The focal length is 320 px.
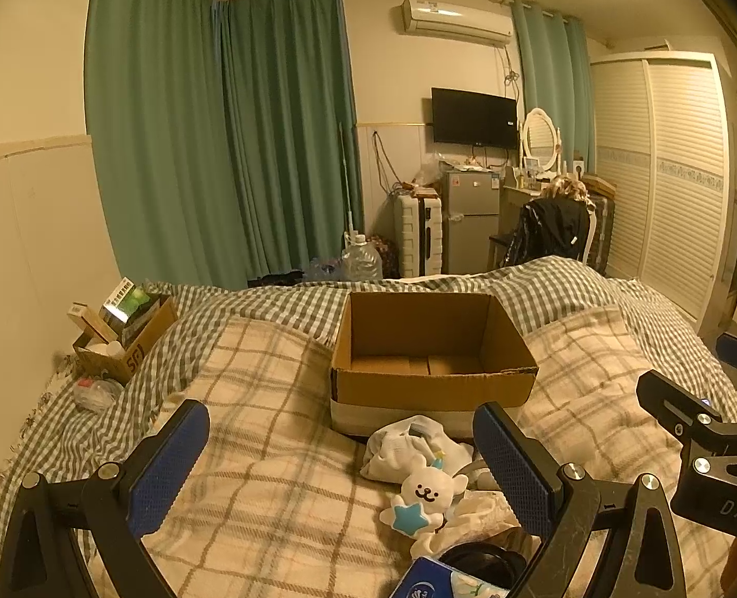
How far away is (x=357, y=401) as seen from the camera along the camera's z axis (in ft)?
1.012

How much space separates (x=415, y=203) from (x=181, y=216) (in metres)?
1.370

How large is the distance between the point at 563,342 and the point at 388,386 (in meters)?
0.311

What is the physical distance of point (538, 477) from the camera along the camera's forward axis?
6.5 centimetres

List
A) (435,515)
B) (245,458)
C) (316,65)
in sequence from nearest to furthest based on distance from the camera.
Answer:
(435,515), (245,458), (316,65)

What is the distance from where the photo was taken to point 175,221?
1197 mm

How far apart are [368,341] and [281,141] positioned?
2.149 m

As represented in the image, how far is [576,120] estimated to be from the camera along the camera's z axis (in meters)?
2.114

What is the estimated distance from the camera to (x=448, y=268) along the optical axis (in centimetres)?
221.0

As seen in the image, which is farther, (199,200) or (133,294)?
(199,200)

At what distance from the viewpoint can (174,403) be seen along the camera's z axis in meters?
0.322

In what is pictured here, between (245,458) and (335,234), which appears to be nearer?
(245,458)

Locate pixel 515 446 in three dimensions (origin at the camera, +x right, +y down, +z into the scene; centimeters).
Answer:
(4.4, 4.2, 8.0)

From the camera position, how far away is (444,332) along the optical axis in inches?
18.81

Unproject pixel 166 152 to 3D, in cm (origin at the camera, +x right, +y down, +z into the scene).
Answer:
(-86.2, -65.9, 108.6)

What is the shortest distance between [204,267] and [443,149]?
1872mm

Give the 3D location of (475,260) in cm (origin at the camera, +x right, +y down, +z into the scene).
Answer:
(77.3, -27.6, 220.2)

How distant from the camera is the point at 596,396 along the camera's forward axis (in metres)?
0.299

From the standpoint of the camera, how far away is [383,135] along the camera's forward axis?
2166 millimetres

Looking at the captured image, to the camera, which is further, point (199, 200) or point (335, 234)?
point (335, 234)

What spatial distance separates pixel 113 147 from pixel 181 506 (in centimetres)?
109.3

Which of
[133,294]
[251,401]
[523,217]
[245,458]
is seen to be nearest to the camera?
[245,458]

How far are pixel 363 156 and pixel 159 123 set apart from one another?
1.523m
